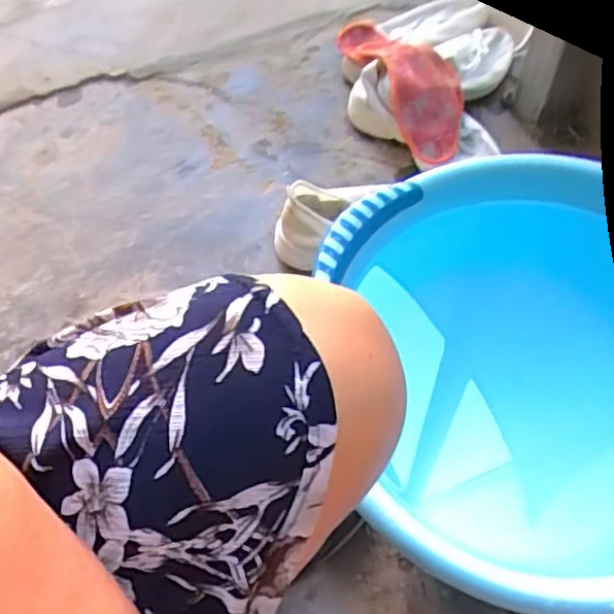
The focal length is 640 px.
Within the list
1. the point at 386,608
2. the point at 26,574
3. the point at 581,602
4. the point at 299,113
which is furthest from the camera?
the point at 299,113

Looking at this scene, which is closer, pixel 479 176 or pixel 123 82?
pixel 479 176

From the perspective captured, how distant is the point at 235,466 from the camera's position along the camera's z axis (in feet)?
0.714

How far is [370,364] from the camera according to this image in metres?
0.241

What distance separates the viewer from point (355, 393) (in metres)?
0.231

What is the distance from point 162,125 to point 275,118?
0.160 metres

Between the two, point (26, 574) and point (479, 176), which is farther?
point (479, 176)

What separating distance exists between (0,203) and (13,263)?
99 millimetres

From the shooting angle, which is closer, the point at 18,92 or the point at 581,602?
the point at 581,602

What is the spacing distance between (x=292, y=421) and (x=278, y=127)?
739mm

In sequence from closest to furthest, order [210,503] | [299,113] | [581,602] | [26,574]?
[26,574], [210,503], [581,602], [299,113]

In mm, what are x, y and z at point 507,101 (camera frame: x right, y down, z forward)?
(266, -272, 849)

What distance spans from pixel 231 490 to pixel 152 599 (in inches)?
2.02

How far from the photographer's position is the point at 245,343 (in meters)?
0.228

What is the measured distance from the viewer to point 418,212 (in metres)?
0.623

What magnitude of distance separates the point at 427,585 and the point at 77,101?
2.631 feet

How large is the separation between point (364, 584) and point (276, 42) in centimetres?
74.1

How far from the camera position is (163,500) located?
21.9cm

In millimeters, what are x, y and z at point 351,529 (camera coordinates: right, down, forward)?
(43, 212, 613)

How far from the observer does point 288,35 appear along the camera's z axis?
3.106ft

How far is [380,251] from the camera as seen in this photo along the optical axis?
63.7cm

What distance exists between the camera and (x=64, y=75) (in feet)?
3.208

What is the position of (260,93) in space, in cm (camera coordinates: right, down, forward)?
(-6.7, -30.5, 91.4)
